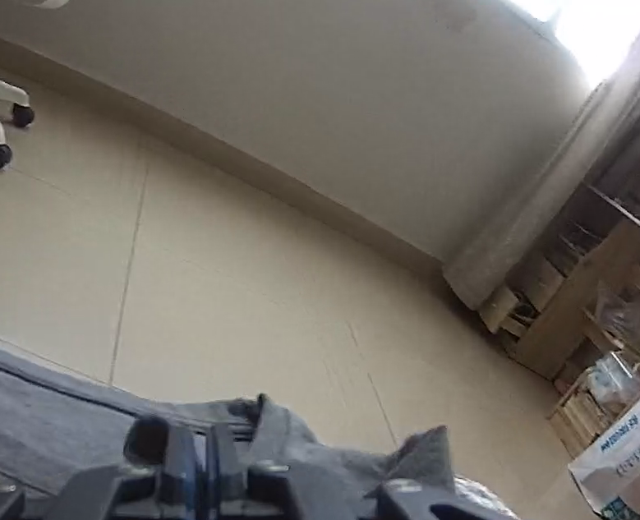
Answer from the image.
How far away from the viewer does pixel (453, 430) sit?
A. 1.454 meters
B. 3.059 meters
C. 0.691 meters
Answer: A.
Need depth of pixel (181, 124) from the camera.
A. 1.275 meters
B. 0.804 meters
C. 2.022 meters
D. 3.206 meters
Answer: C.
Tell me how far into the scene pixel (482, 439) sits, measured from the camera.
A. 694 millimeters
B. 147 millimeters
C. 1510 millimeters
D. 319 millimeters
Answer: C.
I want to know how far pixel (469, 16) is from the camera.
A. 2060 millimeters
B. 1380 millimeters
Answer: A.
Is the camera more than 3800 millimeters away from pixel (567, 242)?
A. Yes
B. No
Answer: B.
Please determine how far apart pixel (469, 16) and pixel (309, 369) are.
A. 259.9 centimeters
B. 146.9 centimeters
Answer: B.
